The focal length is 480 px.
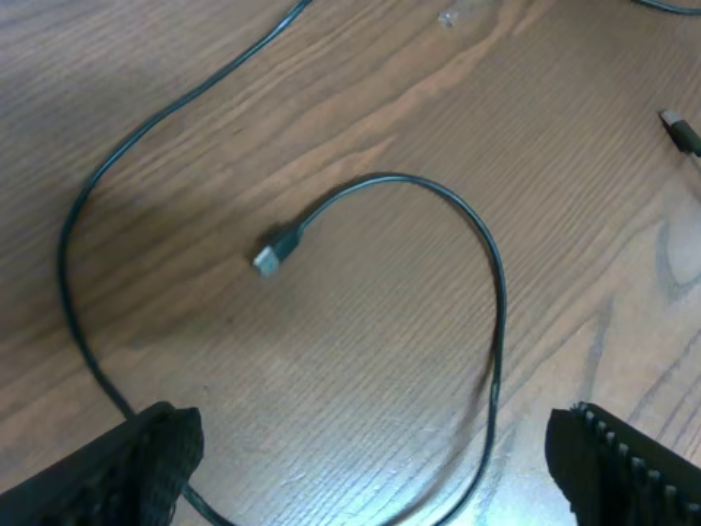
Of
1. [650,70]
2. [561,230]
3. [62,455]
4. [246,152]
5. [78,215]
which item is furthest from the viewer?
[650,70]

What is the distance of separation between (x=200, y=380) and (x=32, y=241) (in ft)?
0.392

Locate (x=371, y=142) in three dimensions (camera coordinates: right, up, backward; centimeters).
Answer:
(1.5, 8.1, -31.8)

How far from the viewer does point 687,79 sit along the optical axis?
1.267 feet

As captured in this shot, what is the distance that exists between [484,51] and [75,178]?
294 mm

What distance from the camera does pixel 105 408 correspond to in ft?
0.819

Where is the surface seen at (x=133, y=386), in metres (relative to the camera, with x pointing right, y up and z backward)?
(-0.114, -0.065, -0.255)

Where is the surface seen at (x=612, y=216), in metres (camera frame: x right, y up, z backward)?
(0.191, 0.034, -0.334)

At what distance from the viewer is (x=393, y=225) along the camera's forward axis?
0.304 metres

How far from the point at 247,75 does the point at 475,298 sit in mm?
209

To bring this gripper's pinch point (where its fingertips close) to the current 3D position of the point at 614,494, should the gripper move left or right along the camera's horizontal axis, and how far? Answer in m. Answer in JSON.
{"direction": "right", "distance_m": 0.040}

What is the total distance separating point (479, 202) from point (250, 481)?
22.1 cm

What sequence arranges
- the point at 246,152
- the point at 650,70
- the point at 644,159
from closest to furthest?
the point at 246,152 < the point at 644,159 < the point at 650,70

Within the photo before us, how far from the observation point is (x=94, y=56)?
30.3 centimetres

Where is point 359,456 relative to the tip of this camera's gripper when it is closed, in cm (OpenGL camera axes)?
(0.1, -7.3, -16.7)

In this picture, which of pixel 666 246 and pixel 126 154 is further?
pixel 666 246

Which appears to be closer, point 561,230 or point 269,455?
point 269,455

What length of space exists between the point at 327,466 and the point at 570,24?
1.263ft

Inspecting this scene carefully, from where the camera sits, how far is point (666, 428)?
29.6 cm

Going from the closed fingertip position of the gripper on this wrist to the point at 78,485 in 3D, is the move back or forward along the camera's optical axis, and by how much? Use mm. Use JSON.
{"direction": "back", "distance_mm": 29}

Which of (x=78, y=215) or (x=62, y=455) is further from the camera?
(x=78, y=215)

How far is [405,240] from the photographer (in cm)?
30.2

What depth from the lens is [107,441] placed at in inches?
3.05

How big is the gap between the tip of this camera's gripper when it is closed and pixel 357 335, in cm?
18.6

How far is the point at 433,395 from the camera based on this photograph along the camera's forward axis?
0.912 feet

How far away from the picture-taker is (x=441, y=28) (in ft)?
1.168

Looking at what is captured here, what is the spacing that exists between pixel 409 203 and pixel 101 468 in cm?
26.0
